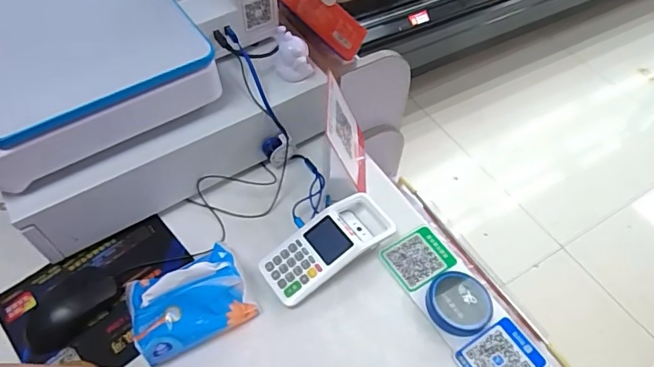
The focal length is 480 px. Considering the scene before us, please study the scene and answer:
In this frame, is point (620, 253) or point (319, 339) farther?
point (620, 253)

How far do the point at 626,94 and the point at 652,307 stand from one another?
104.5 centimetres

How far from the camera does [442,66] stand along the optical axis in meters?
1.811

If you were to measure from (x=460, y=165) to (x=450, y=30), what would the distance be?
0.436 m

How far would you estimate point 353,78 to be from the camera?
67.1 cm

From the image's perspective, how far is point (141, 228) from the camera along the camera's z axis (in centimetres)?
62.8

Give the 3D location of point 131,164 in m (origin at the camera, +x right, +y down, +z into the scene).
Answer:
(-0.228, -0.022, 0.559)

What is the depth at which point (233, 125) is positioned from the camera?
0.599m

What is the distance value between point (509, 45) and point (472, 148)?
452mm

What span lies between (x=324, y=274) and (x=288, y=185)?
0.504 ft

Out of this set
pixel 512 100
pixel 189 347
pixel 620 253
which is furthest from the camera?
pixel 512 100

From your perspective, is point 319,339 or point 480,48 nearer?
point 319,339

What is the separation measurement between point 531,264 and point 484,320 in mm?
976

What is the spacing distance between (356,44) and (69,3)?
0.386m

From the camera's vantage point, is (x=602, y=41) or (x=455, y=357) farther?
(x=602, y=41)

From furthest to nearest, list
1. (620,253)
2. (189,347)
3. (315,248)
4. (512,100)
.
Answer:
(512,100) → (620,253) → (315,248) → (189,347)

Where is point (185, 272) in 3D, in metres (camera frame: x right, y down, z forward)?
(-0.151, 0.095, 0.511)

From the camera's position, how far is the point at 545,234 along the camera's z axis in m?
1.452

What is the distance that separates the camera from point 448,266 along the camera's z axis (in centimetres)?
61.3

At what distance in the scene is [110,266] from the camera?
59.8 centimetres

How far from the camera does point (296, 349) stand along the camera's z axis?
0.545m

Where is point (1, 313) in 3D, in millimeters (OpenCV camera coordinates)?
(-380, 152, 558)

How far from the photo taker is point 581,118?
2.147 m
